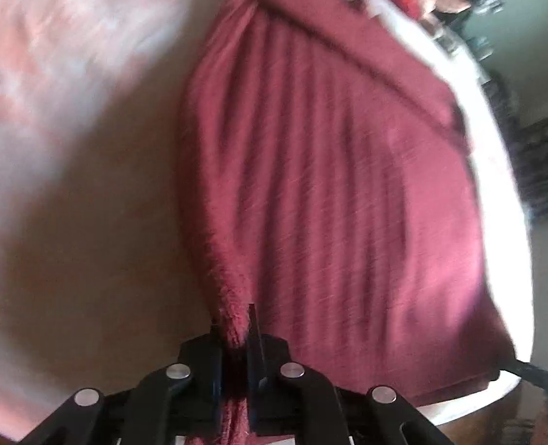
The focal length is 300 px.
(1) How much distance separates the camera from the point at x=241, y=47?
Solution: 9.1 in
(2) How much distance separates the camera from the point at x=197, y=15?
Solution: 9.2 in
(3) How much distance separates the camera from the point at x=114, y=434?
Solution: 2.1 in
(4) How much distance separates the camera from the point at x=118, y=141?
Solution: 6.7 in
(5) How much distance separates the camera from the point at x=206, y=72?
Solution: 7.9 in
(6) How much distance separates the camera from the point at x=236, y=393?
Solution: 3.3 in
